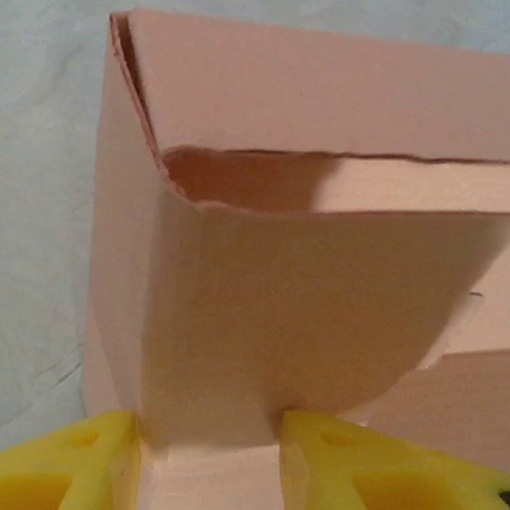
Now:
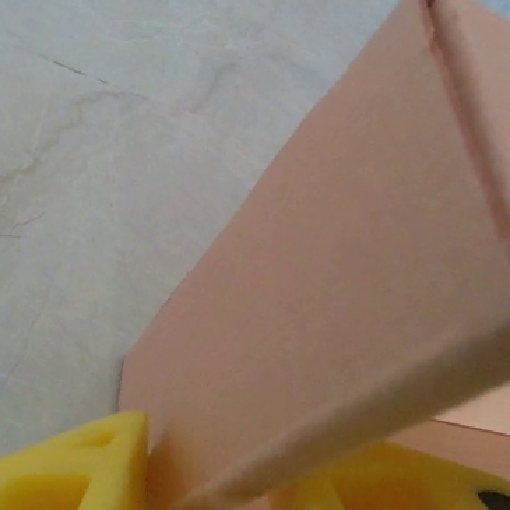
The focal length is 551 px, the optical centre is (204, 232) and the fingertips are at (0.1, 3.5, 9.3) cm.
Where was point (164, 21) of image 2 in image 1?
[6, 23]
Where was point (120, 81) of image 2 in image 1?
out of view
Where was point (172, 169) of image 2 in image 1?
[20, 165]
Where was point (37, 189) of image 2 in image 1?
out of view
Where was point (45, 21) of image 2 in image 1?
out of view
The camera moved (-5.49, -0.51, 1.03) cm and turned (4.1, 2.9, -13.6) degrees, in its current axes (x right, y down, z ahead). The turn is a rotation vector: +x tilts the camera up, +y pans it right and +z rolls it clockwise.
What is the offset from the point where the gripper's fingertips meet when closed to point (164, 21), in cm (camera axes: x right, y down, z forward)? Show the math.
In image 1: (6, 23)
Lens distortion: small
Without the rotation = (6, 23) rotated by (-4.1, -2.9, 13.6) degrees = (30, 20)
Shift in x = 30 − 164 = -134 px
Pixels from centre = 30 − 204 = -174 px
Depth = (focal length × move right − pixels from centre × move ahead) / shift = (551 × (-5.49) − (-174) × 1.03) / (-134) = (-3024.99 − (-179.22)) / (-134) = -2845.77 / (-134) = 21.2 cm
Right of the camera = (x − centre x) × depth / focal length = (164 − 204) × 21.2 / 551 = -1.5 cm
Down from the camera = (y − centre y) × depth / focal length = (21 − 232) × 21.2 / 551 = -8.1 cm
From the fingertips = (right, down, depth) − fingertips = (-1.5, -8.1, 21.2) − (0.1, 3.5, 9.3) = (-1.6, -11.6, 11.9) cm
Is that point where the fingertips would close? no
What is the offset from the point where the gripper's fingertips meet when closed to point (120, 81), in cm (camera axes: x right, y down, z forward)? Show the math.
In image 1: out of view, so can't triangulate
Depth ≈ 18.3 cm
Right of the camera = (x − centre x) × depth / focal length = (120 − 204) × 18.3 / 551 = -2.8 cm
Down from the camera = (y − centre y) × depth / focal length = (81 − 232) × 18.3 / 551 = -5.0 cm
From the fingertips = (right, down, depth) − fingertips = (-2.8, -5.0, 18.3) − (0.1, 3.5, 9.3) = (-2.9, -8.5, 9.0) cm
Is that point where the fingertips would close? no
